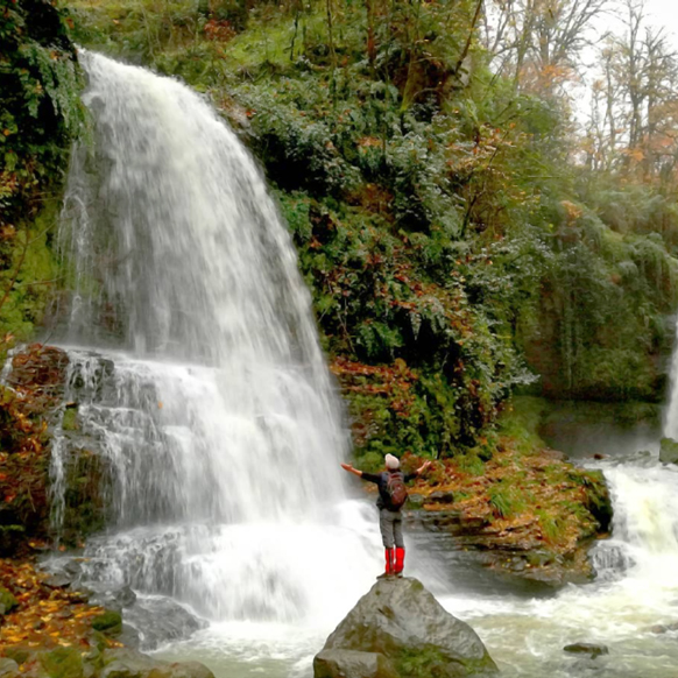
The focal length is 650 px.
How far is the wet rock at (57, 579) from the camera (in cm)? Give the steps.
Opposite edges: (42, 581), (72, 580)
True span ≈ 28.8 cm
Span in pixels = √((72 - 42)² + (581 - 580)²) = 30 px
Distance from the camera = focal length × true span / span in pixels = 650 × 28.8 / 30 = 624.0 cm
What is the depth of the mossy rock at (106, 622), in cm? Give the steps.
Opposite edges: (90, 623), (122, 623)
True span ≈ 28.4 cm
Span in pixels = 122 - 90 = 32 px
Distance from the camera = focal length × true span / span in pixels = 650 × 28.4 / 32 = 576.9 cm
